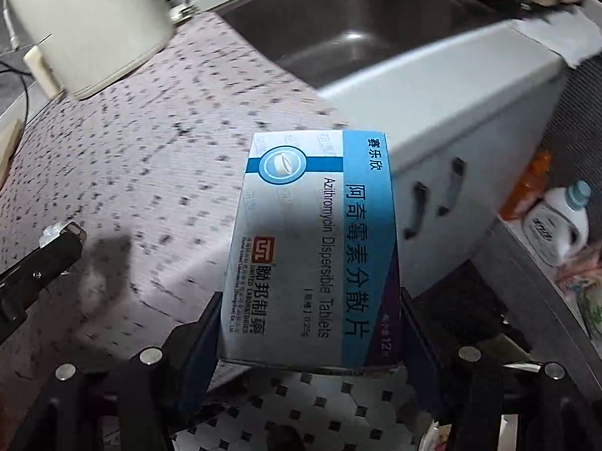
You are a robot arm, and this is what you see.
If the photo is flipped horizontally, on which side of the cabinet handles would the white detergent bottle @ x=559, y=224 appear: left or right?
left
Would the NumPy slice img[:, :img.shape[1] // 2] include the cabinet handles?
no
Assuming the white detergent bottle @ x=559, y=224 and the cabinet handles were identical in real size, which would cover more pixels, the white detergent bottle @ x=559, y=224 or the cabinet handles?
the cabinet handles
